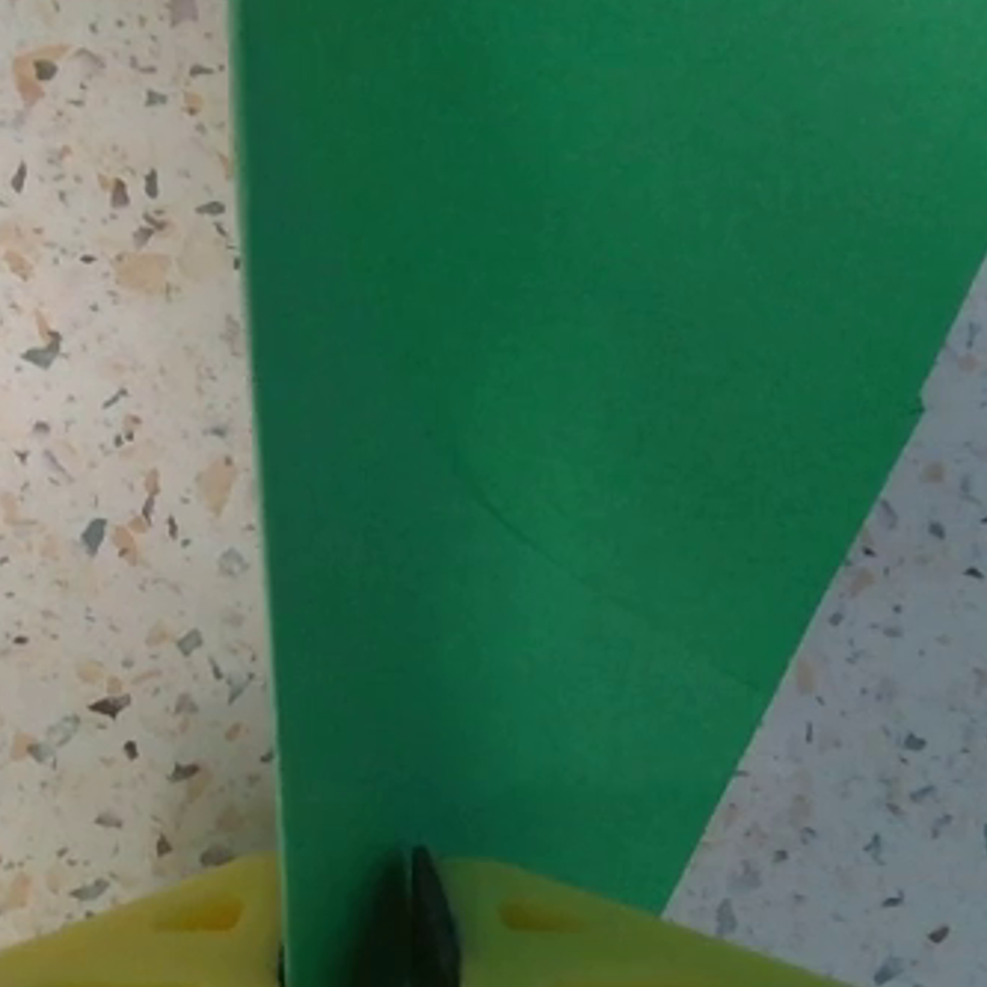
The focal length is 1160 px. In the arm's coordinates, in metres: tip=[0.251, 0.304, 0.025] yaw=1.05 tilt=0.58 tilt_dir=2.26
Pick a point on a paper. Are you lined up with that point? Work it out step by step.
Paper: at (585, 294)
Going straight down, the gripper lands at: (368, 914)
Gap right in the picture ~ 0.025 m
Gap up in the picture ~ 0.053 m
Picture right, in the arm's axes = (cos(yaw), sin(yaw)) = (cos(1.05), sin(1.05)) = (0.498, 0.867)
Picture up, in the arm's axes = (-sin(yaw), cos(yaw)) = (-0.867, 0.498)
Move = gap right * picture right + gap up * picture up = 0.025 * (0.498, 0.867) + 0.053 * (-0.867, 0.498) = (-0.034, 0.048) m
Goal = tip + move = (0.251, 0.304) + (-0.034, 0.048) = (0.217, 0.352) m
Distance to move = sqrt((-0.034)**2 + 0.048**2) = 0.059 m
Lined up (within 0.02 m)? 0.059 >= 0.02, so no
